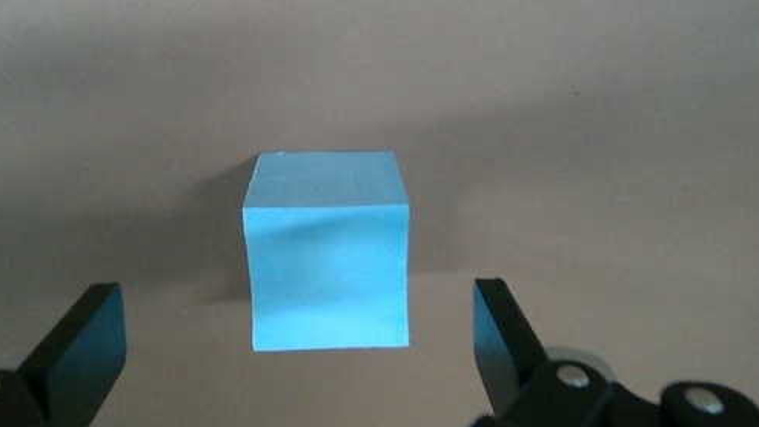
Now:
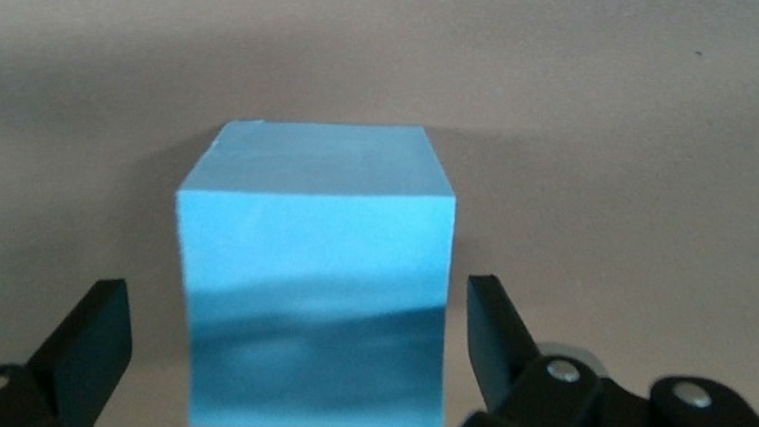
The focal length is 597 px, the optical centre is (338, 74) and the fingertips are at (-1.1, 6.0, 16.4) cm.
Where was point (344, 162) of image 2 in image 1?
[342, 182]
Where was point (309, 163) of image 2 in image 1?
[319, 184]
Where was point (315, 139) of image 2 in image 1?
[321, 164]
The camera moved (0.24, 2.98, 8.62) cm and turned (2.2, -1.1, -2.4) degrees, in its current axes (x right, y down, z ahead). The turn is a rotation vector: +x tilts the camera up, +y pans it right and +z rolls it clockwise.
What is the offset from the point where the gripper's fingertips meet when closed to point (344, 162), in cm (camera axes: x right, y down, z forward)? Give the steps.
Match in image 1: (342, 182)
Lens distortion: small
With the camera's turn undone = (342, 182) rotated by (-2.2, 1.1, 2.4) degrees = (348, 206)
Shift in y = 206 - 162 = 44 px
Pixels from centre = 206 - 74 = 132 px
Depth = (focal length * move down - pixels from centre * move ahead) / shift = (597 * 2.98 - 132 * 8.62) / 44 = (1779.06 - 1137.84) / 44 = 641.22 / 44 = 14.6 cm
Right of the camera = (x - centre x) * depth / focal length = (344 - 338) * 14.6 / 597 = 0.1 cm
Down from the camera = (y - centre y) * depth / focal length = (162 - 74) * 14.6 / 597 = 2.2 cm
Offset = (right, down, depth) - fingertips = (0.1, 2.2, 14.6) - (-1.1, 6.0, 16.4) = (1.2, -3.8, -1.8) cm
Is that point where the fingertips would close? no
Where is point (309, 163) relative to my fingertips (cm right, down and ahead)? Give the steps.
Match in image 1: (319, 184)
Lens distortion: small
With the camera's turn undone = (319, 184) rotated by (-2.2, 1.1, 2.4) degrees = (325, 207)
Shift in y = 207 - 163 = 44 px
Pixels from centre = 207 - 74 = 133 px
Depth = (focal length * move down - pixels from centre * move ahead) / shift = (597 * 2.98 - 133 * 8.62) / 44 = (1779.06 - 1146.46) / 44 = 632.6 / 44 = 14.4 cm
Right of the camera = (x - centre x) * depth / focal length = (309 - 338) * 14.4 / 597 = -0.7 cm
Down from the camera = (y - centre y) * depth / focal length = (163 - 74) * 14.4 / 597 = 2.1 cm
Offset = (right, down, depth) - fingertips = (-0.7, 2.1, 14.4) - (-1.1, 6.0, 16.4) = (0.4, -3.9, -2.0) cm
Is that point where the fingertips would close? no
